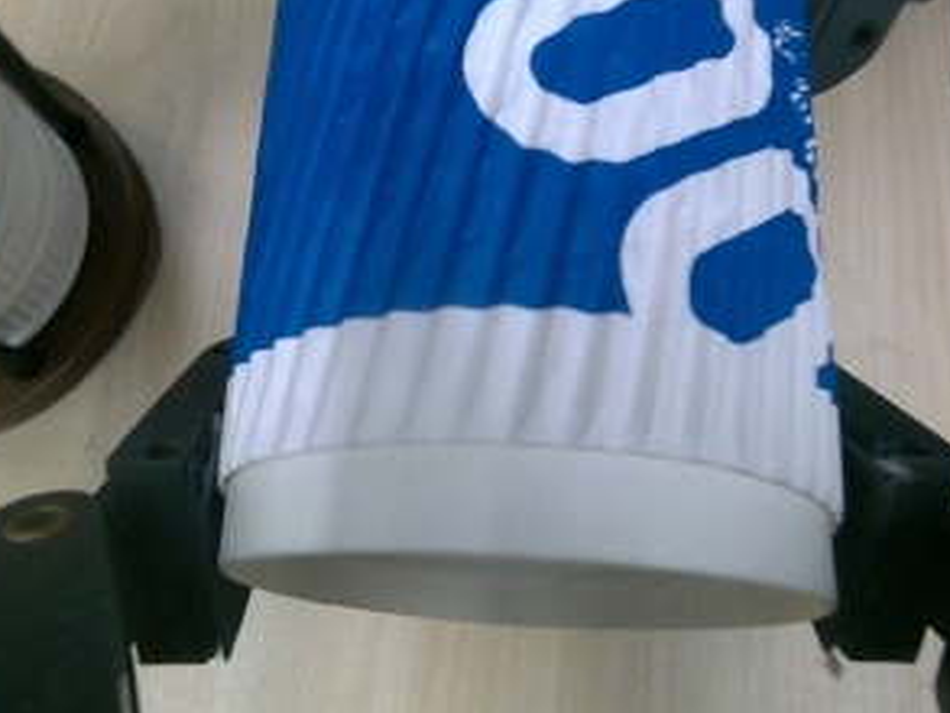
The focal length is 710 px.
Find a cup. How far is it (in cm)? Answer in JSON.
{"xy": [526, 267], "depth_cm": 5.4}
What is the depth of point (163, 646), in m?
0.07
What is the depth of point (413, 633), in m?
0.17
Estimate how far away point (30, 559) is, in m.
0.06
